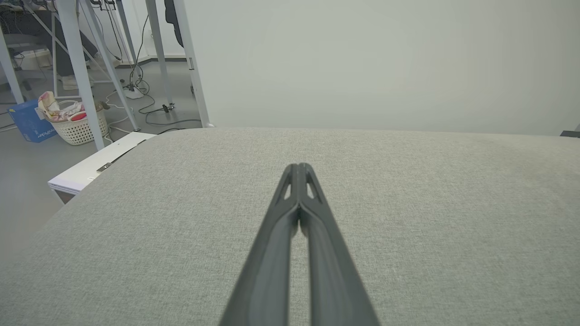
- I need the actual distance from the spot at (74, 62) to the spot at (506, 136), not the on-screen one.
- Around 1380 millimeters.
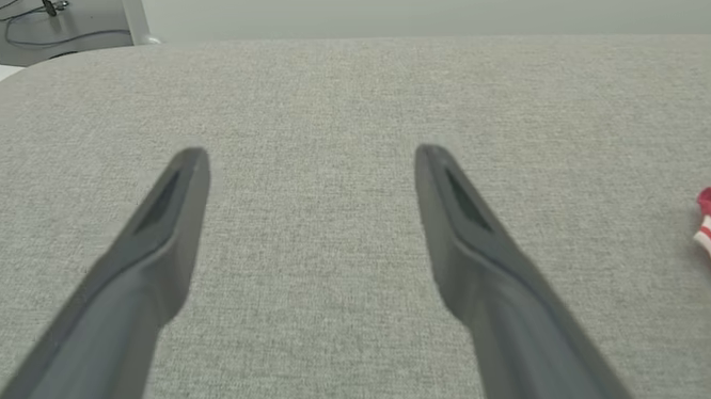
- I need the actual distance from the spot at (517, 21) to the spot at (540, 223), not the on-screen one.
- Around 462 millimeters.
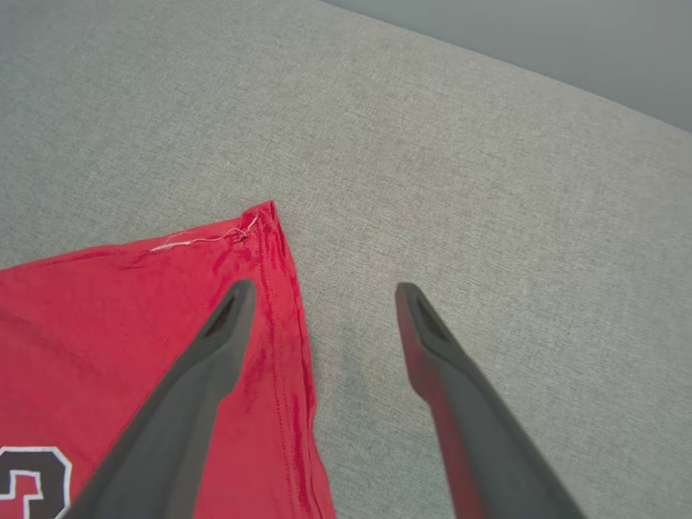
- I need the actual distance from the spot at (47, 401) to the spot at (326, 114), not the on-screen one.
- Around 267 millimeters.
